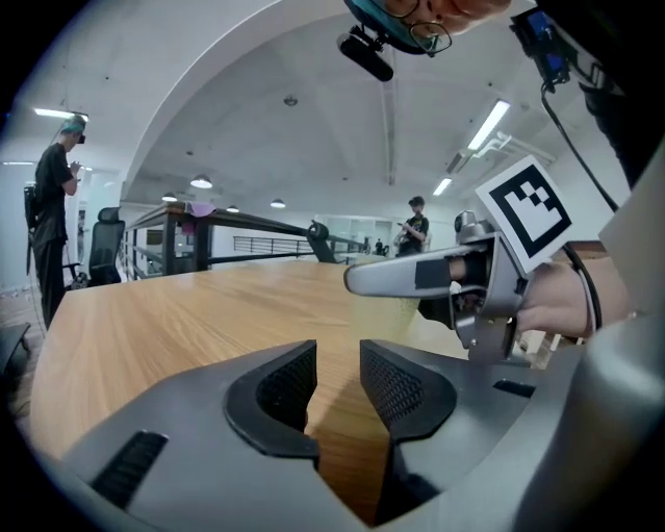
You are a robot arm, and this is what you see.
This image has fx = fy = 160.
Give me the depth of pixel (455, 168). approx. 8.1 feet
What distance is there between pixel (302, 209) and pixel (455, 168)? approx. 16.5 feet
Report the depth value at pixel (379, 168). approx. 13.5 feet
